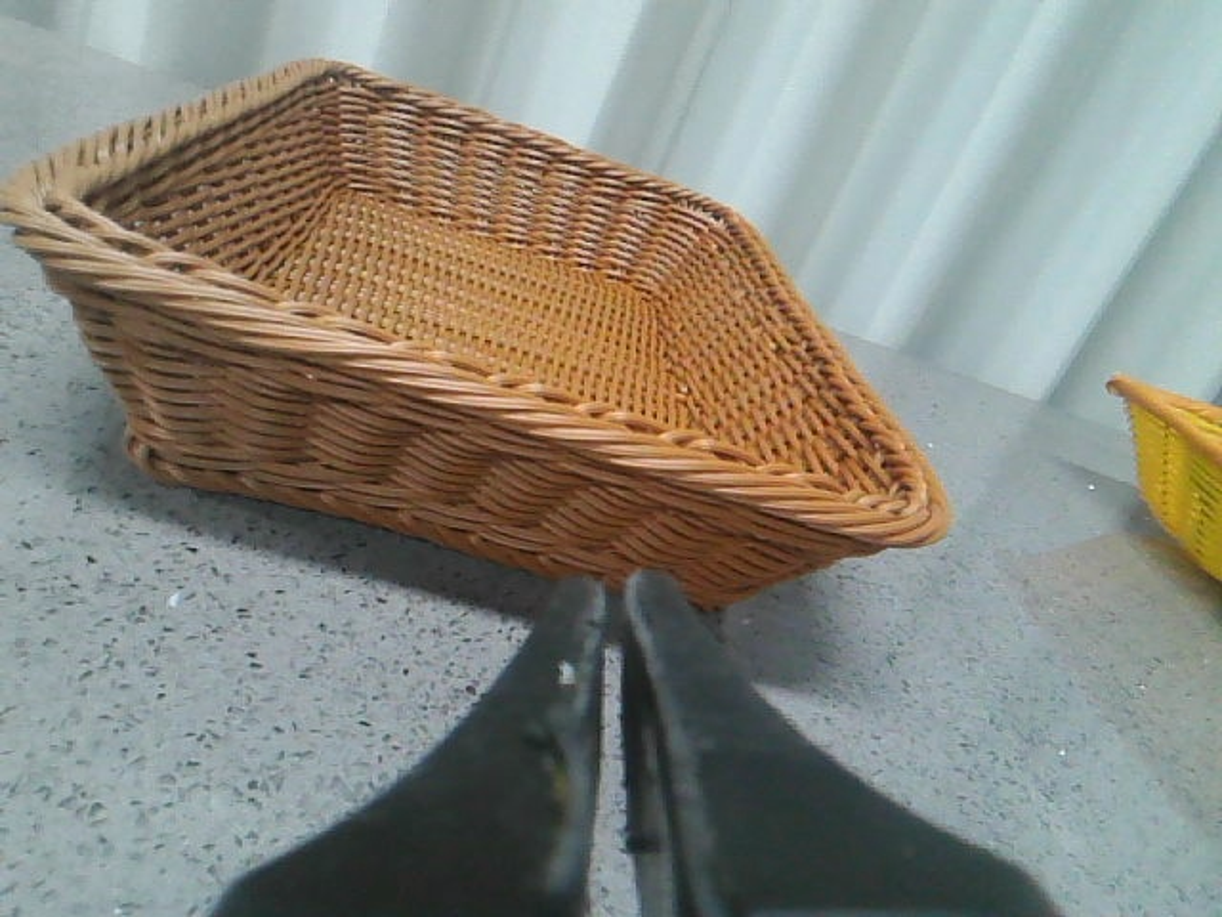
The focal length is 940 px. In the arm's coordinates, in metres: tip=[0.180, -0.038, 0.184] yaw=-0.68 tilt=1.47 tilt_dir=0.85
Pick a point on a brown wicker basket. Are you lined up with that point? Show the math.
Brown wicker basket: pixel (367, 300)
Where the gripper would land, going straight down: below the image
Offset right in the image ≈ -0.067 m
Offset up in the image ≈ 0.252 m
Image right, in the arm's axes = (cos(yaw), sin(yaw)) = (cos(-0.68), sin(-0.68)) = (0.778, -0.629)
Image up, in the arm's axes = (-sin(yaw), cos(yaw)) = (0.629, 0.778)
Move = offset right × image right + offset up × image up = -0.067 × (0.778, -0.629) + 0.252 × (0.629, 0.778) = (0.106, 0.238) m
Target = tip + move = (0.180, -0.038) + (0.106, 0.238) = (0.286, 0.200) m
Distance to move = √(0.106² + 0.238²) = 0.261 m
Lined up (within 0.02 m)? 0.261 ≥ 0.02, so no
